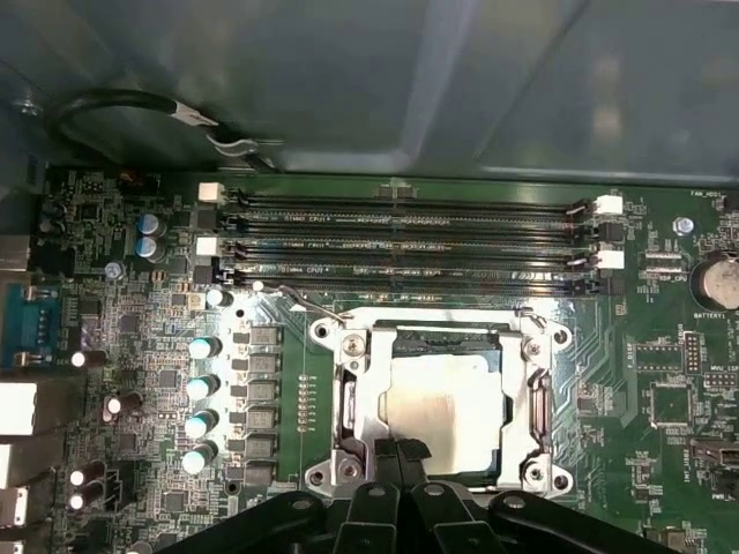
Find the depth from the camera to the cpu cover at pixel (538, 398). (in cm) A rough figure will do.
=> The depth is 17 cm.
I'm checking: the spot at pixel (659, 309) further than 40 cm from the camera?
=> no
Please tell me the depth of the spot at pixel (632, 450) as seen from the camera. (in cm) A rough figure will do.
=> Somewhere near 18 cm.
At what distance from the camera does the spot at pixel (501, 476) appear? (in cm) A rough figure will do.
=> The spot at pixel (501, 476) sits about 17 cm away.
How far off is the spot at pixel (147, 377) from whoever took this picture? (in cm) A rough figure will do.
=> 18 cm.
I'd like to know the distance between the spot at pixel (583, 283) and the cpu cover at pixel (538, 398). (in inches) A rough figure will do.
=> approx 2 in
